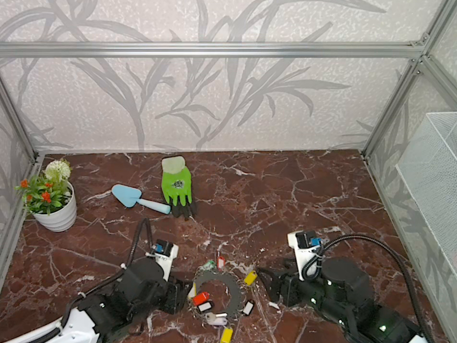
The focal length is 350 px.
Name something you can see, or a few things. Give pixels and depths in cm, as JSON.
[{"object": "potted flower plant", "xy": [49, 197], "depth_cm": 91.8}, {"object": "green work glove", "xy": [176, 180], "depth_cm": 113.6}]
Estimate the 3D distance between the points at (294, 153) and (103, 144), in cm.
67.0
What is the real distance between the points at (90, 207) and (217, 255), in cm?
41.6
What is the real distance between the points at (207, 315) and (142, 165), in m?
0.546
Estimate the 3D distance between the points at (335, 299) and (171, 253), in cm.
32.5
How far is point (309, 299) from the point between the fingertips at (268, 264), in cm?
13.1
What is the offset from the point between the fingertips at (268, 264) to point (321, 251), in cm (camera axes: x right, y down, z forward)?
7.1, -5.1, -11.9
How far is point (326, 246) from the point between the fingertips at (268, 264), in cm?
15.3
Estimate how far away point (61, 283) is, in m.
0.930
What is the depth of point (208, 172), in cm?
118.1
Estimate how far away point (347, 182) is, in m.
1.157
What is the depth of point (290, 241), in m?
0.697
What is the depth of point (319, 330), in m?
0.853
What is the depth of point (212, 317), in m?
0.864
